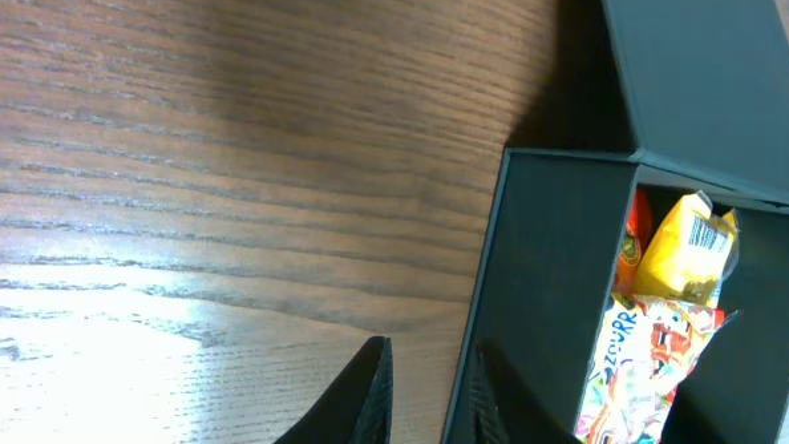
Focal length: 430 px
Q1. Should the gripper go up or down in the onboard camera view so it's aimed squarely at the box at <719, 129>?
A1. up

Q2. How much lateral travel brings the tool tip in line with the box at <719, 129>? (in centimeters)
A2. right by 13.8 cm

Q3. What's the camera's distance to the yellow packet at <680, 269>? (in centimeters)
A3. 24.5 cm

Q4. Do I correct left or right to get aligned with the yellow packet at <680, 269>?
A4. right

